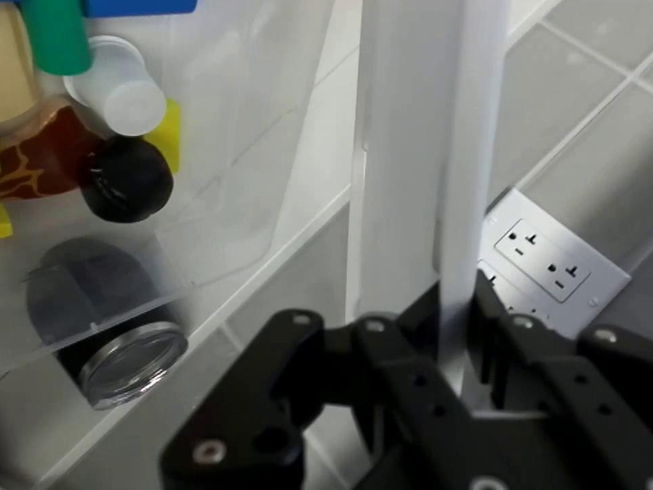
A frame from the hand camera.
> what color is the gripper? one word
Black
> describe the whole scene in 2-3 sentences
A black gripper is at the bottom of the frame, with a white panel running up from between its fingers. On the left is a clear plastic bin with a green cylinder, a white cup and a round black object, and a dark container with a clear, silvery end is near its lower edge. Behind is a grey tiled wall with a white power outlet on the right.
> What is the distance between the camera and point (647, 286)? Answer in inches.
Roughly 13.2 inches
> What depth does the camera see point (139, 351) at? Answer in inches.
Roughly 14.4 inches
> Need depth of point (639, 213) from the camera. Answer in inches.
Roughly 13.8 inches
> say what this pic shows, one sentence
A black gripper at a white panel, next to a clear bin of assorted items and a tiled wall with a power outlet.
> Please report the distance between the lens and the tub seen at (243, 89). Answer in inches.
Roughly 16.1 inches
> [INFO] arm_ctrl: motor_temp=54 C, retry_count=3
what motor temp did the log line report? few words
54 C
